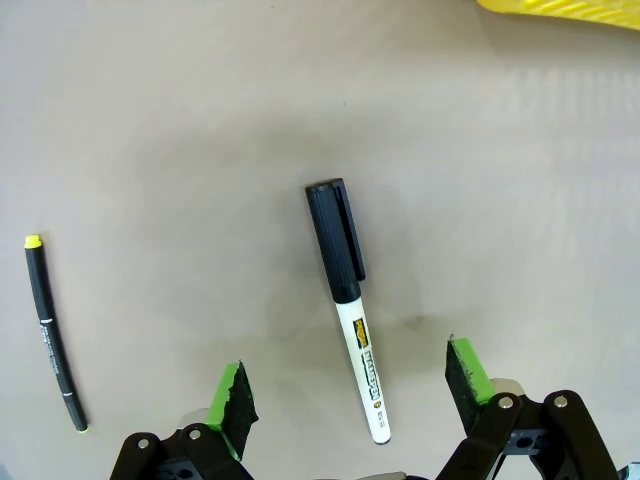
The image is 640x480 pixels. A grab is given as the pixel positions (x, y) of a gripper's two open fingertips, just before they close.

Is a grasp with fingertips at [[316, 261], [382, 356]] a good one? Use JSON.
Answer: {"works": false, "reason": "slips"}

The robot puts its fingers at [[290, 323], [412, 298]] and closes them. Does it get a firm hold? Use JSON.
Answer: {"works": true}

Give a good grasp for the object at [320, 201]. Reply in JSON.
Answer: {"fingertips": [[322, 343], [392, 327]]}

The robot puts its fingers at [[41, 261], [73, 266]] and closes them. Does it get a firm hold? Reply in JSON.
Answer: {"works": false, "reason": "finger_hits_object"}

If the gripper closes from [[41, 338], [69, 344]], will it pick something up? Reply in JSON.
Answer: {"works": true}

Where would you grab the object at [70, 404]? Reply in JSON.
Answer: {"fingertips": [[38, 339], [73, 346]]}

